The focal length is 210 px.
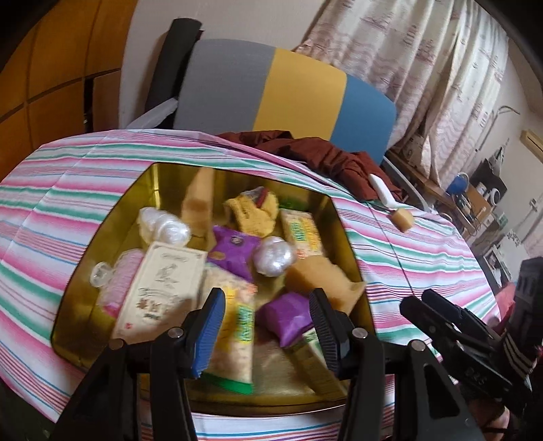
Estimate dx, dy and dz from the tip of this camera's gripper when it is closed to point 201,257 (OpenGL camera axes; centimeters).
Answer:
(-5.3, 1.8, -3.5)

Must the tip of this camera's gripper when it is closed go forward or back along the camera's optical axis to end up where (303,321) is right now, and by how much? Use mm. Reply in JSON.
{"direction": "forward", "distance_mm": 29}

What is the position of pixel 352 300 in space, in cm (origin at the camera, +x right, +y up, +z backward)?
(8.1, -6.0, -18.0)

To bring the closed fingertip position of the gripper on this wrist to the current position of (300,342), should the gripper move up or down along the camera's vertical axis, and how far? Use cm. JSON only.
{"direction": "down", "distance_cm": 5.5}

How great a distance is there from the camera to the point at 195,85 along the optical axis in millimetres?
708

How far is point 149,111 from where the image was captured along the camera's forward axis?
58.4cm

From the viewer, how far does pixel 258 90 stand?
0.757 m

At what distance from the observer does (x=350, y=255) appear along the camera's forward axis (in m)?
0.227

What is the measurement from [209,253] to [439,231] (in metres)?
0.759

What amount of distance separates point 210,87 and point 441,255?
1.074 m

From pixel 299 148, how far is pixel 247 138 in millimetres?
242

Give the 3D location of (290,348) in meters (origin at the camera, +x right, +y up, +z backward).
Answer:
(0.023, -0.108, -0.180)

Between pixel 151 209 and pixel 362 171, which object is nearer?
pixel 151 209

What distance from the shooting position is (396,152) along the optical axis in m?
1.210

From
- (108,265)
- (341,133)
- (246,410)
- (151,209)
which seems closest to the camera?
(246,410)

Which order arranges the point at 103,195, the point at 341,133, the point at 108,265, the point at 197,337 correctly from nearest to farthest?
the point at 197,337 < the point at 108,265 < the point at 103,195 < the point at 341,133

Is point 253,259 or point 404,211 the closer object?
point 253,259

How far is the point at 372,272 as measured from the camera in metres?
0.290

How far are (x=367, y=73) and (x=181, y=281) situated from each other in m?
1.387

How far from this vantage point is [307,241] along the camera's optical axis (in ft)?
0.868

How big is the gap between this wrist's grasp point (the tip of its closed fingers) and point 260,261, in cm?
7.9

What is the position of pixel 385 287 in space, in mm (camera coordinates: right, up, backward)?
(179, -77, -274)

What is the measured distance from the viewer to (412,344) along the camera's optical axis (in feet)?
0.200

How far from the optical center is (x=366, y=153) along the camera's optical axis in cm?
73.0

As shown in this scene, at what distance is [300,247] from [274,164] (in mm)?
256

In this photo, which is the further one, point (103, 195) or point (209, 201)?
point (103, 195)

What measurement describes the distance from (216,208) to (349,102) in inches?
37.43
